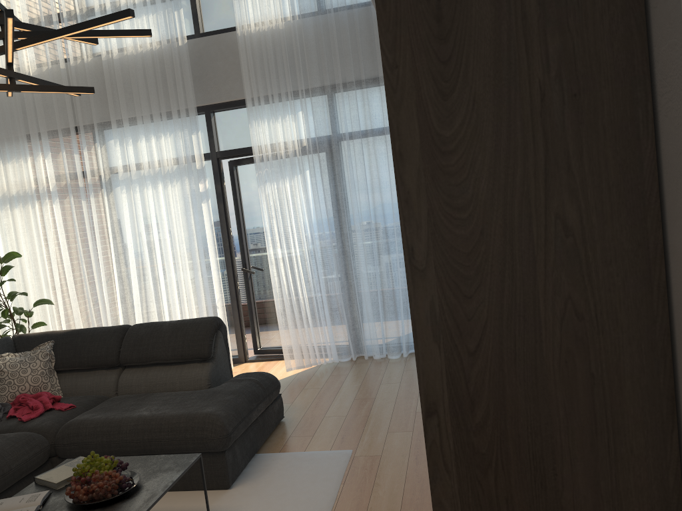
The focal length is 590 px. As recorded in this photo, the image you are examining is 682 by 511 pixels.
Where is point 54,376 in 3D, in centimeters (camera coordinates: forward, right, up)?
(392, -190, -81)

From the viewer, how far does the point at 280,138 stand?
521 centimetres

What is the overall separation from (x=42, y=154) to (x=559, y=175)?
6.00 meters

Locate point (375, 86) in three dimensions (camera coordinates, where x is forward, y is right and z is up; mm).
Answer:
(5184, 301, 1488)

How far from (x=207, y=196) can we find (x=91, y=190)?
1167mm

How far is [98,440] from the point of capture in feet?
10.3

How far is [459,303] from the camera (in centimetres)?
78

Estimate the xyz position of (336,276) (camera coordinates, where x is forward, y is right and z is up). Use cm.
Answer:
(536, -5, -19)

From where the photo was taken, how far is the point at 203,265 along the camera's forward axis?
17.9ft

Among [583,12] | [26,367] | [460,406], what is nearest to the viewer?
[583,12]

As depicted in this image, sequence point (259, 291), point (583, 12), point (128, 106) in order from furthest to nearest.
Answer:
point (259, 291), point (128, 106), point (583, 12)

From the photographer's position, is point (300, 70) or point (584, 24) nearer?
point (584, 24)

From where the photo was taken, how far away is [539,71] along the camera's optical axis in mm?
736

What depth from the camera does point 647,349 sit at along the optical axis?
745mm

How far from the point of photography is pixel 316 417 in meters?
4.00

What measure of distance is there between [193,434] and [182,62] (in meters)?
3.59

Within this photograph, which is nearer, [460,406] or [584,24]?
[584,24]

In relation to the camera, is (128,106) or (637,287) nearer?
(637,287)

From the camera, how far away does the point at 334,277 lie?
5351mm

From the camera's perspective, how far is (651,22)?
709mm

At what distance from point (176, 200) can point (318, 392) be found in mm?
2269

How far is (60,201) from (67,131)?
0.68 m

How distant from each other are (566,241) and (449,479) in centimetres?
36
